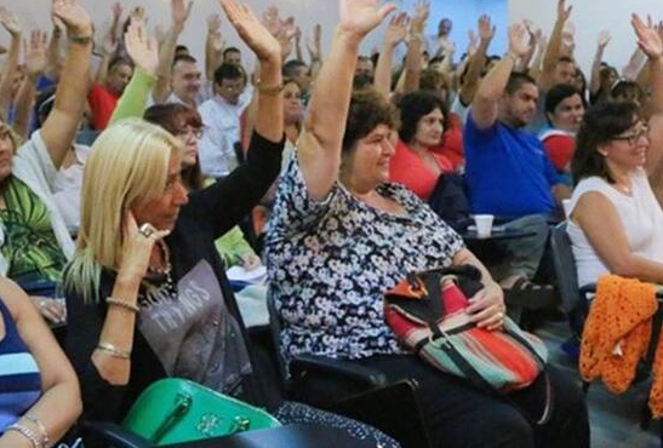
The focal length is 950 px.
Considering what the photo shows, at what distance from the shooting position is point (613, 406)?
4029mm

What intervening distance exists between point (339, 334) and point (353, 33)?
0.86 m

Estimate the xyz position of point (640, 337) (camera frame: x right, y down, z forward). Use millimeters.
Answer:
(1062, 390, 3291)

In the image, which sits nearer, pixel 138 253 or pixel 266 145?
pixel 138 253

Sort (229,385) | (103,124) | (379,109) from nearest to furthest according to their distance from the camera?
(229,385)
(379,109)
(103,124)

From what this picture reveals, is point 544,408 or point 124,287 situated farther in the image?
point 544,408

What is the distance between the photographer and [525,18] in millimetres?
10722

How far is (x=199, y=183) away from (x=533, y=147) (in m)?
2.18

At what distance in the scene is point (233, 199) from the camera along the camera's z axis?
104 inches

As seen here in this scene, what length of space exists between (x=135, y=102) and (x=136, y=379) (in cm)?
158

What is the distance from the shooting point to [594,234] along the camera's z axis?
3.58 m

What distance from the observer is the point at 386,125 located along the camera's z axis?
2.88 metres

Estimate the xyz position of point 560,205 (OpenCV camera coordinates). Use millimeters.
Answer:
(1208, -99, 5034)

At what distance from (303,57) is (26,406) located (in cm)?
916

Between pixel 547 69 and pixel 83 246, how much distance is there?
5.45 m

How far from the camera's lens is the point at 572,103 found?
18.7 ft

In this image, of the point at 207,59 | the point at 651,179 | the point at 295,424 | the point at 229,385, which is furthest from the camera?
the point at 207,59

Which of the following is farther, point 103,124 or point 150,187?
point 103,124

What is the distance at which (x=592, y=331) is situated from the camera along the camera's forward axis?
11.0 ft

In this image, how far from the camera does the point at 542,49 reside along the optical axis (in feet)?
27.2

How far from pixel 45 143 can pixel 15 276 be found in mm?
668

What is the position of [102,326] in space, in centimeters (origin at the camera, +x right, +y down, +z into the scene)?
(-53, 24, 217)

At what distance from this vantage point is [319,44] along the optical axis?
33.3 ft
